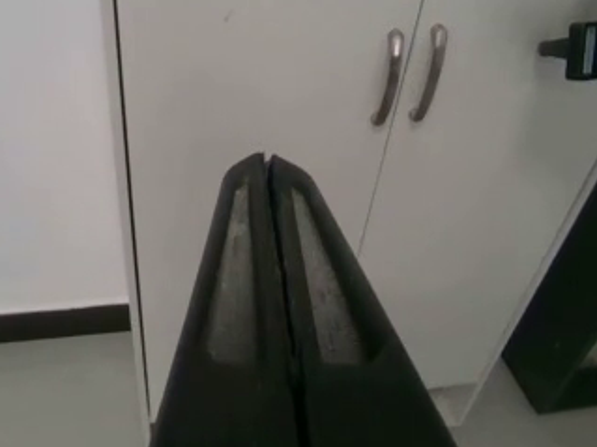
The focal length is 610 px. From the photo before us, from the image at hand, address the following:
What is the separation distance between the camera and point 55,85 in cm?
73.3

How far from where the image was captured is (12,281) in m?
0.94

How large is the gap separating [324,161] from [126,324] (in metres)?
0.62

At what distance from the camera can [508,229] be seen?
0.71m

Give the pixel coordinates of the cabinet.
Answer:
(274,139)

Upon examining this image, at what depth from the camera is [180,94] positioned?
0.47m

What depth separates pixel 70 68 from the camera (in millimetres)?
724

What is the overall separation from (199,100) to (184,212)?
118mm

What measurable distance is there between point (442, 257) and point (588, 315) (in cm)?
34.0

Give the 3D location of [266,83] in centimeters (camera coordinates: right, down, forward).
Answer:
(-2.7, -11.3, 48.9)

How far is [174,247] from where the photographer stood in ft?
1.90

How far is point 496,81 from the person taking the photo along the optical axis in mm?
564

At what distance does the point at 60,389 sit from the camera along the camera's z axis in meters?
0.97

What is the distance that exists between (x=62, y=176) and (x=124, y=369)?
0.36 m

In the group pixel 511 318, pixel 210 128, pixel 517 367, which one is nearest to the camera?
pixel 210 128

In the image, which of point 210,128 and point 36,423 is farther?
point 36,423

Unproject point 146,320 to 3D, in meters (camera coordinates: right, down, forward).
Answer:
(-0.162, 0.103, 0.639)

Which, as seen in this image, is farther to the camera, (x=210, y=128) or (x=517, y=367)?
(x=517, y=367)
